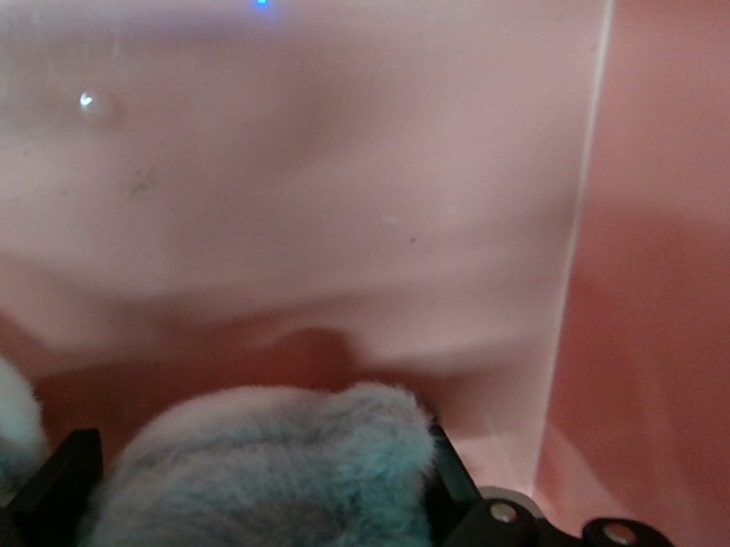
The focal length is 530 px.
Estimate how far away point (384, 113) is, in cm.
11.9
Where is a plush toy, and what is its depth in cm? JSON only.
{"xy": [249, 477], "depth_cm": 12.4}
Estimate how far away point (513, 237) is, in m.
0.132
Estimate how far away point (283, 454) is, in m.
0.128
